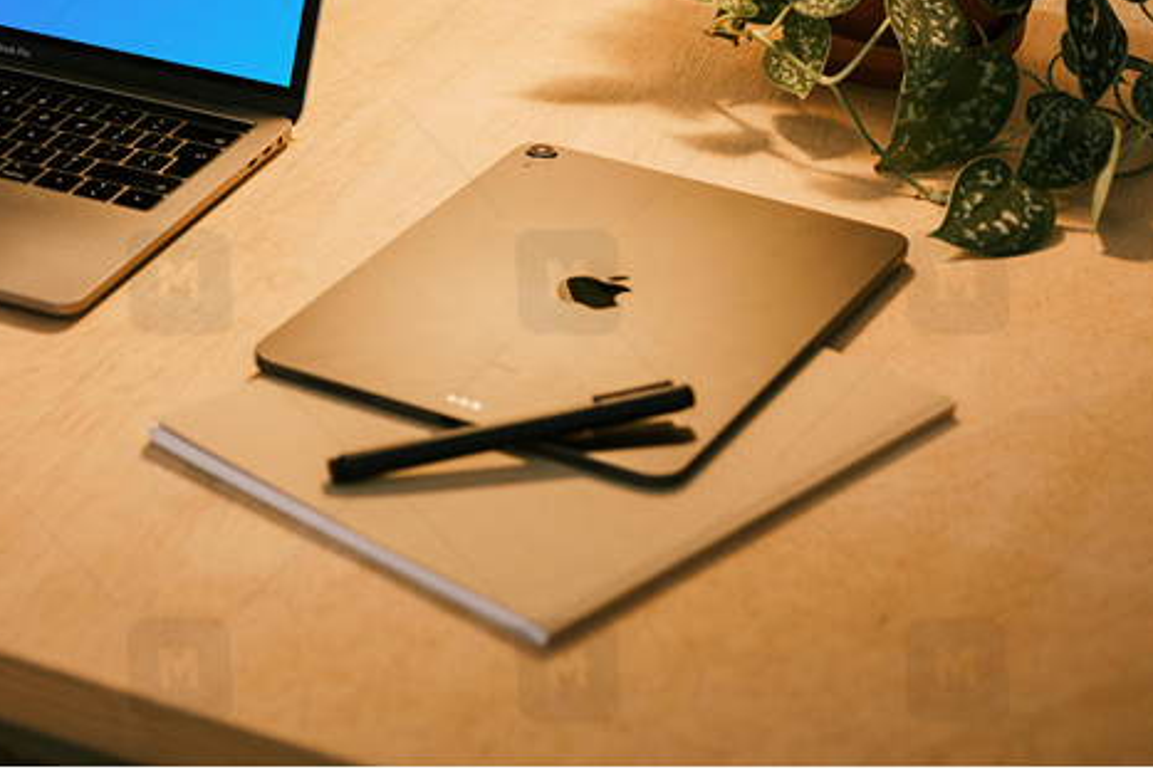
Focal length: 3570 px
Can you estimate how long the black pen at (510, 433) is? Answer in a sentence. The actual length of the black pen at (510, 433) is close to 0.15 m.
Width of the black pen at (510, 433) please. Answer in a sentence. The span of the black pen at (510, 433) from edge to edge is 0.01 m.
